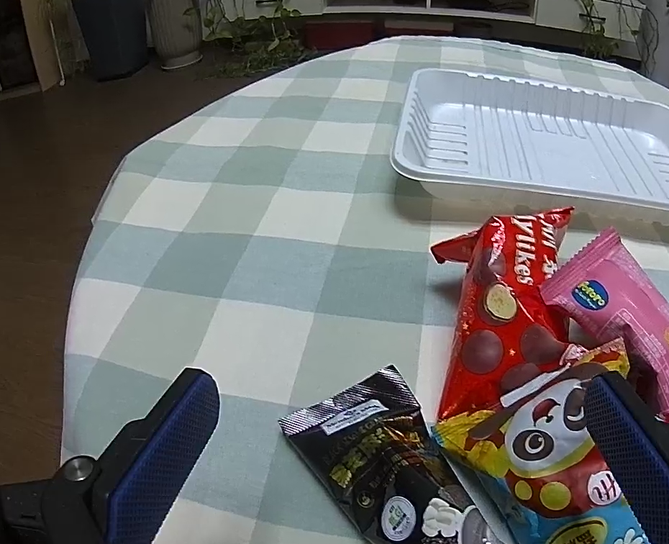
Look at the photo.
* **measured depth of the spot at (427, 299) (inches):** 9.2
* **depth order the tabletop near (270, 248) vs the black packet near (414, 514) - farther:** tabletop
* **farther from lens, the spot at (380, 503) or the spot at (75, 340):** spot at (75, 340)
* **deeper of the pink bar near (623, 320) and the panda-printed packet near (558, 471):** pink bar
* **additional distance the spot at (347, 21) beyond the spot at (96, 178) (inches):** 22.1
